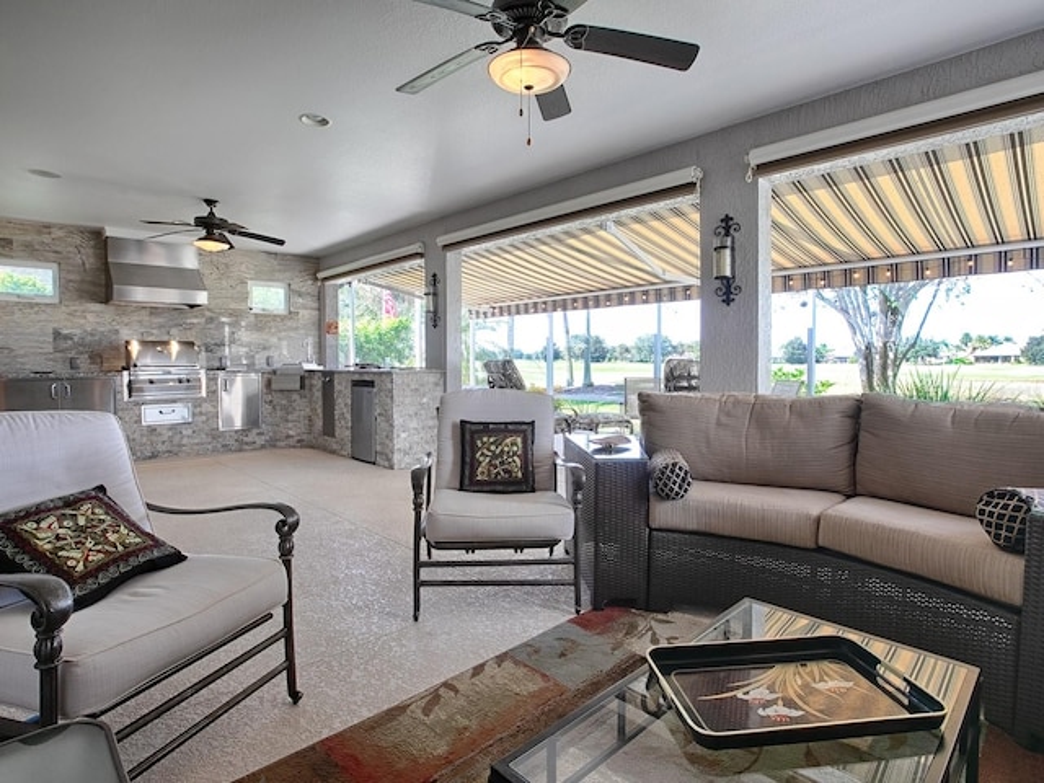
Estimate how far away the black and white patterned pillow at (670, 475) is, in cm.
258.6
